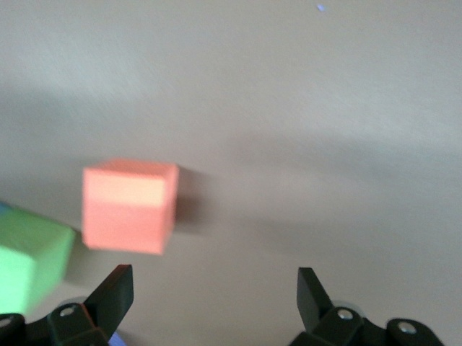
Prompt: To get the tool pointing straight at the orange block at pixel (128, 205), which way do I go and by how much? Measure in centimetres. Round it.
Response: Left 7 centimetres, up 4 centimetres

Prompt: How deep is the green block at pixel (29, 263) relative to the fingertips, in the gripper's pointing direction? Measure in centimetres. Round it.
Response: 6 centimetres

Prompt: What forward distance along the approach axis separates the fingertips from the orange block at pixel (128, 205)? Measure in centimetres. Round it.
Response: 5 centimetres

Prompt: Is the green block at pixel (29, 263) rightward of where the gripper currently is?
Response: No

